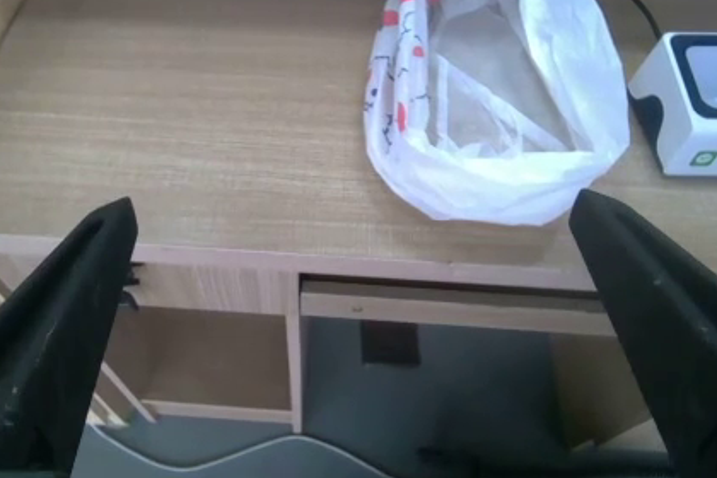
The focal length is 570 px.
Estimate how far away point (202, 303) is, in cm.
53.9
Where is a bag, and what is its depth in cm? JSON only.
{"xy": [494, 99], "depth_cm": 50.0}
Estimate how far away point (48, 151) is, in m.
0.473
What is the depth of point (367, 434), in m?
1.005
